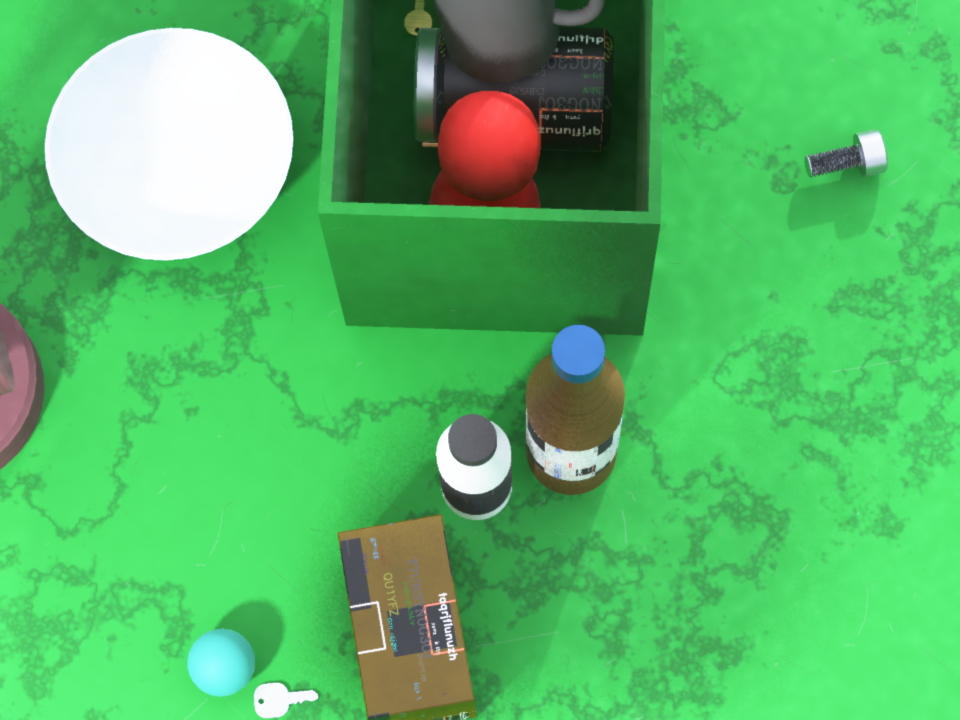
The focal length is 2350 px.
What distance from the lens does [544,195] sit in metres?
1.605

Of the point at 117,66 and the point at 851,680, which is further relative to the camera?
the point at 117,66

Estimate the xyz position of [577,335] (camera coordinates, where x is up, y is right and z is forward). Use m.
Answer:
(0.014, 0.055, 1.337)

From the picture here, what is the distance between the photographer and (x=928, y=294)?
62.29 inches

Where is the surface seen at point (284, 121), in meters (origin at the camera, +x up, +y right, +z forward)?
(0.161, -0.132, 1.586)

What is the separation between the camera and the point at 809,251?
62.70 inches

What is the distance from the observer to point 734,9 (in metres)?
1.645

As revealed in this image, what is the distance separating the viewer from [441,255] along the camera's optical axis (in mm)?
1437

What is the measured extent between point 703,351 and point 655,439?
0.227ft

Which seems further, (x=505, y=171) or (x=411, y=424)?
(x=411, y=424)

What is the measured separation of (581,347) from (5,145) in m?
0.504

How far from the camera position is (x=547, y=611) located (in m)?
1.526

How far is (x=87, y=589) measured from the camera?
153.6 cm

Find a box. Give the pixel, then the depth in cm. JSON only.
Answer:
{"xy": [406, 621], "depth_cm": 145.1}

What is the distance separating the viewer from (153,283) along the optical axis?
1596 mm

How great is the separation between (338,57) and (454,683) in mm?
386

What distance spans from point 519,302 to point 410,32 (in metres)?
0.236

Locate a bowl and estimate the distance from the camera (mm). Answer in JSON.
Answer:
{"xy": [168, 144], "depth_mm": 1620}
